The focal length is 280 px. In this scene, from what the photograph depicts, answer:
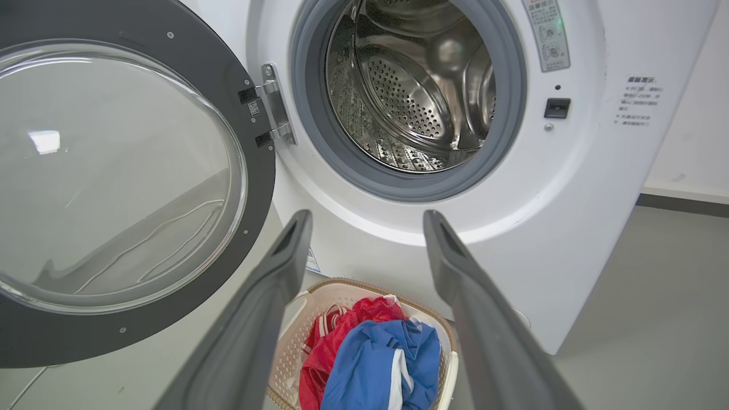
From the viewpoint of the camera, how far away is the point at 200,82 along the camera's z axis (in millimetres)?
388

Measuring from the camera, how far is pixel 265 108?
1.548ft

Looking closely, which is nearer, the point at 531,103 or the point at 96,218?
the point at 531,103

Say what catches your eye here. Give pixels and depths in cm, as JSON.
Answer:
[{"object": "washing machine door", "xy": [57, 341], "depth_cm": 33.2}]

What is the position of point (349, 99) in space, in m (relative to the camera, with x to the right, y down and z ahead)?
(-0.033, -0.282, 0.774)

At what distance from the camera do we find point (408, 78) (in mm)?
746

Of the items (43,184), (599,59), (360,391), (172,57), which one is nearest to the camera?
(599,59)

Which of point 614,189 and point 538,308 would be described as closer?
point 614,189

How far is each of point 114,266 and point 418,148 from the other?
680 millimetres

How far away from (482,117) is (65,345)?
865 millimetres

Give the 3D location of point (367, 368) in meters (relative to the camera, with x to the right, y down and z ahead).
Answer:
(0.009, 0.272, 0.456)

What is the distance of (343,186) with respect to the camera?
540mm

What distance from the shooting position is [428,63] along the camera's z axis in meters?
0.703

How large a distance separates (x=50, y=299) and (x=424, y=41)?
2.692 feet

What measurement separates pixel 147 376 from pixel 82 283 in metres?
0.422

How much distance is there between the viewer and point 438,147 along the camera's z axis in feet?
2.619

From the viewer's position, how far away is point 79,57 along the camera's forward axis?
11.74 inches

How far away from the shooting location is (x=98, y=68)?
313 millimetres
